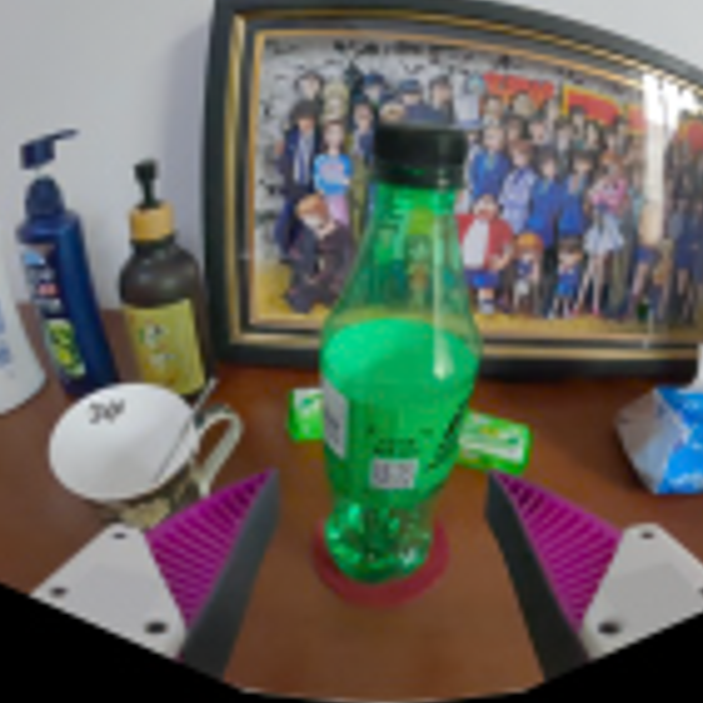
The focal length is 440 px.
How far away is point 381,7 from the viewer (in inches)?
10.77

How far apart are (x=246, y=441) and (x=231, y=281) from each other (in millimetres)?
146

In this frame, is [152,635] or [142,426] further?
[142,426]

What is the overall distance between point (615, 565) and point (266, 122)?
0.392 metres

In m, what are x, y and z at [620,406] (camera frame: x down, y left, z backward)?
(0.062, -0.273, -0.384)

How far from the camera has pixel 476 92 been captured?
12.66 inches

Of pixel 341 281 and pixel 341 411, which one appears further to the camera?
pixel 341 281

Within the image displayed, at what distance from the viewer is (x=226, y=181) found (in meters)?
0.351

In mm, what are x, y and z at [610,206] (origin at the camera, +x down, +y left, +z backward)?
(-136, -249, -350)

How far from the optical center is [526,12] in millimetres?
261

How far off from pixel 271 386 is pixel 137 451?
172 mm

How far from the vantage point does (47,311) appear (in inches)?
12.26

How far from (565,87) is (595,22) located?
4.38 inches

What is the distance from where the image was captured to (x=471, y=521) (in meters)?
0.289

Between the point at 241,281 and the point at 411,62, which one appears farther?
the point at 241,281

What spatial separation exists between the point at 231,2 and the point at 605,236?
0.411 meters

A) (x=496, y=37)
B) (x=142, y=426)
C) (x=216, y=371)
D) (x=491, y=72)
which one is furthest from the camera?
(x=216, y=371)

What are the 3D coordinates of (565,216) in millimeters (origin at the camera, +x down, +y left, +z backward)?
(-123, -199, -357)

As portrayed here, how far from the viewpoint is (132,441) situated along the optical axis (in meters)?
0.257

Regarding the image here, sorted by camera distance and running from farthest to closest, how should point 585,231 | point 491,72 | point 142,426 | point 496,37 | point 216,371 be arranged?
point 216,371 > point 585,231 > point 491,72 > point 496,37 > point 142,426

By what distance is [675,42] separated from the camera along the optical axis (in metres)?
0.286

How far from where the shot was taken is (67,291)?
0.307 metres

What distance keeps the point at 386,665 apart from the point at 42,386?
413 millimetres
